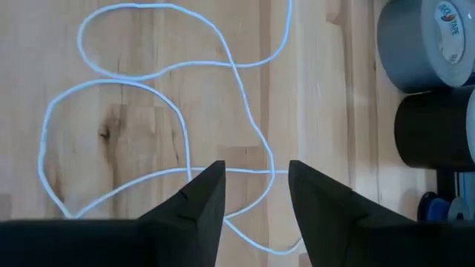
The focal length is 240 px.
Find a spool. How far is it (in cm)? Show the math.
Position in the image: (434, 123)
Endpoints: (434, 92), (434, 168)
Apparent size = 168 - 92 = 76 px
Actual size ≈ 9.7 cm
Depth = focal length * actual size / apparent size = 240 * 9.7 / 76 = 30.6 cm
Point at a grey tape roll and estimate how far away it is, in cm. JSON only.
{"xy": [426, 27], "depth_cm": 27.1}
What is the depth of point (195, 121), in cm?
19.7
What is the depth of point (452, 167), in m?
0.282
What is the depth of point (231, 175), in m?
0.210
